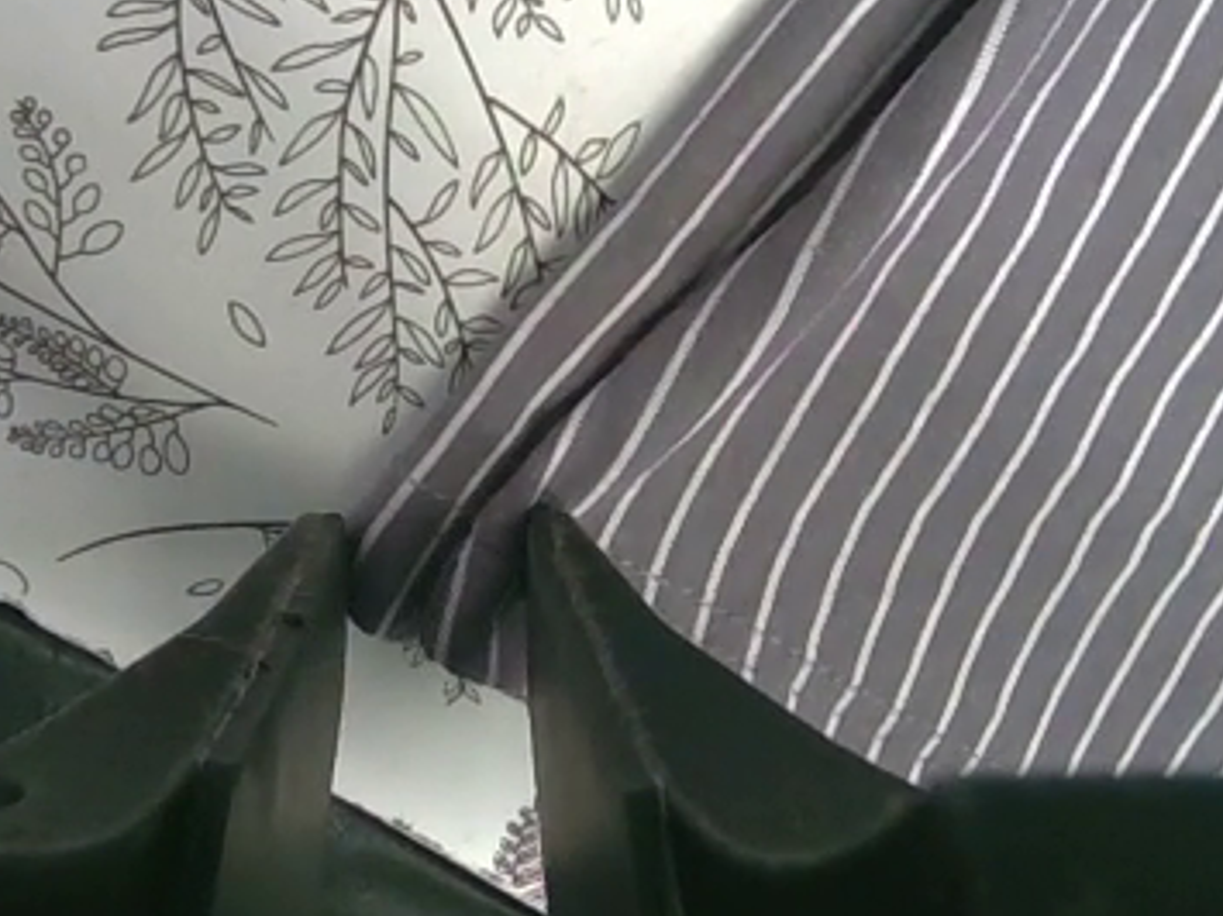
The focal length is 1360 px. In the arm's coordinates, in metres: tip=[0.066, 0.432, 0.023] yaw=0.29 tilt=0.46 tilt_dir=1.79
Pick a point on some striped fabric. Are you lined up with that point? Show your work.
Striped fabric: at (1100, 435)
Spot straight below the gripper: (432, 537)
Error right in the picture ≈ 0.076 m
Error up in the picture ≈ 0.010 m
Picture right, in the arm's axes = (cos(yaw), sin(yaw)) = (cos(0.29), sin(0.29)) = (0.958, 0.286)
Picture up, in the arm's axes = (-sin(yaw), cos(yaw)) = (-0.286, 0.958)
Move = error right · picture right + error up · picture up = 0.076 · (0.958, 0.286) + 0.010 · (-0.286, 0.958) = (0.070, 0.031) m
Target = tip + move = (0.066, 0.432) + (0.070, 0.031) = (0.136, 0.463) m
Length of the move = √(0.070² + 0.031²) = 0.077 m
Lined up (within 0.02 m)? 0.077 ≥ 0.02, so no
